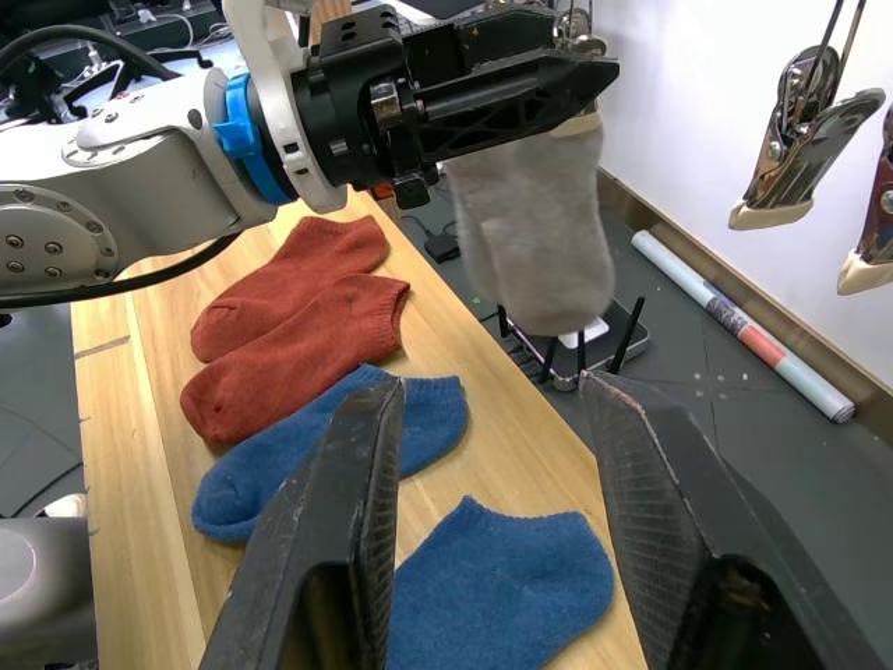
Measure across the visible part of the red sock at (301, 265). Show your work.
Physical size ≈ 17.2 cm
Endpoints: (191, 331), (375, 222)
Size in the image = √((375 − 191)² + (331 − 222)²) = 214 px
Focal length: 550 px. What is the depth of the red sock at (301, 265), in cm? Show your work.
Depth = focal length × physical size / size in the image = 550 × 17.2 / 214 = 44.2 cm
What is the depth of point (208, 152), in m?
0.197
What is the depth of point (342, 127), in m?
0.192
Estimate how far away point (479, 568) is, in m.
0.266
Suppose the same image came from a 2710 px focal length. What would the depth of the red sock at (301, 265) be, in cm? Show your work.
Depth = focal length × physical size / size in the image = 2710 × 17.2 / 214 = 217.8 cm
